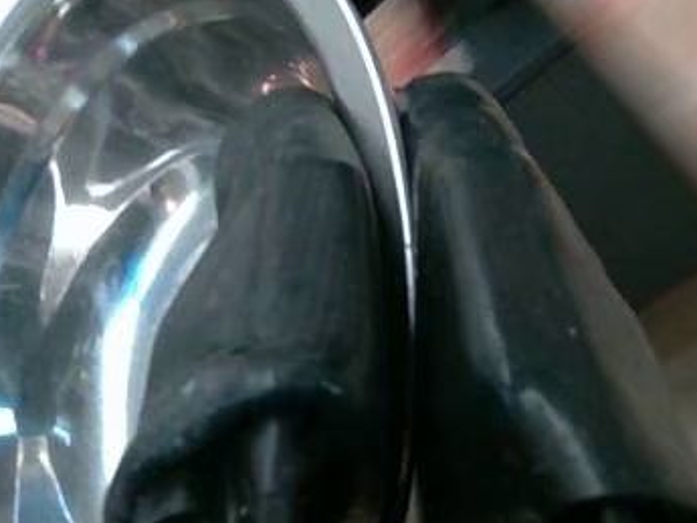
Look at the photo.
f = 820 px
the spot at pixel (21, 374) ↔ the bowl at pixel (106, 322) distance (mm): 24
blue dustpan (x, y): blue dustpan not visible
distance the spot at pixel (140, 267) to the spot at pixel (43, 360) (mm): 31
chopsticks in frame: nope
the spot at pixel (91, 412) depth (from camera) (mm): 175
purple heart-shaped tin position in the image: no purple heart-shaped tin in view
